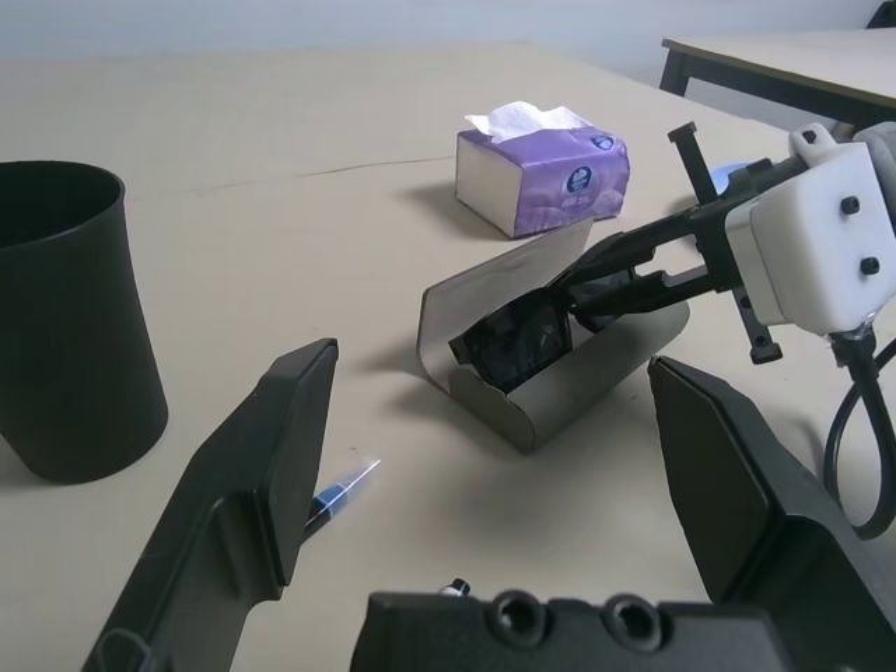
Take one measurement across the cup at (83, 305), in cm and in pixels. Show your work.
Physical size ≈ 13.7 cm
Edges: (83, 480), (84, 165)
Size in the image = √((84 − 83)² + (480 − 165)²) = 315 px
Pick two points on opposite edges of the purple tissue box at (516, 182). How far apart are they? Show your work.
Physical size ≈ 14.8 cm
Edges: (456, 184), (627, 180)
Size in the image = √((627 − 456)² + (184 − 180)²) = 171 px
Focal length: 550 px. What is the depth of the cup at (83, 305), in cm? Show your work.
Distance from the camera = focal length × physical size ÷ size in the image = 550 × 13.7 ÷ 315 = 23.9 cm
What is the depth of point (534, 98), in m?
0.785
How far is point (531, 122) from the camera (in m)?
0.469
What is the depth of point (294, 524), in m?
0.093
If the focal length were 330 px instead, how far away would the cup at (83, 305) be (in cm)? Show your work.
Distance from the camera = focal length × physical size ÷ size in the image = 330 × 13.7 ÷ 315 = 14.4 cm
